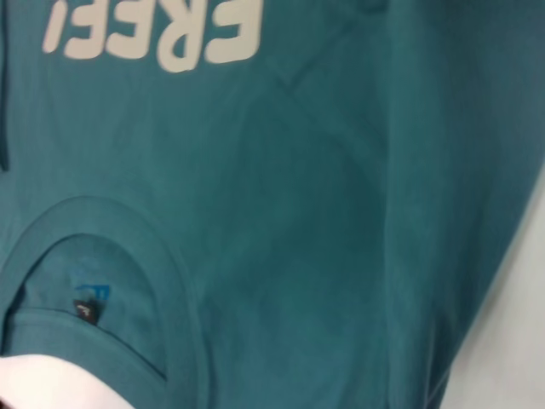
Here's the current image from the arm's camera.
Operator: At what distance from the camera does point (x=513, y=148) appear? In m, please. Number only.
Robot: 0.210
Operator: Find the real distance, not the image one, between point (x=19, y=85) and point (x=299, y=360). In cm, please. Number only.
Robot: 27.2
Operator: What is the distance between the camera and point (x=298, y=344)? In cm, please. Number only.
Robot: 25.0
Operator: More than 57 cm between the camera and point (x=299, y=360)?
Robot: no
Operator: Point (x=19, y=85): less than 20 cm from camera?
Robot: no
